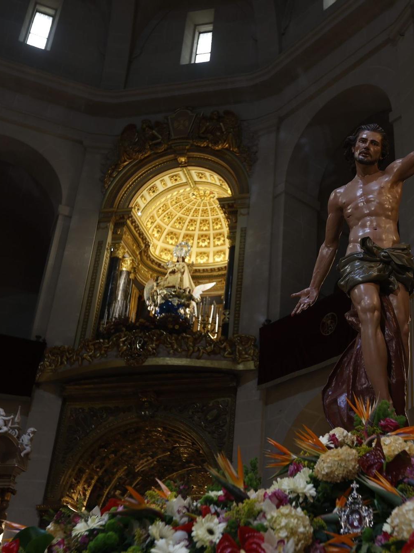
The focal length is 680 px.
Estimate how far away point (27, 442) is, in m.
7.316
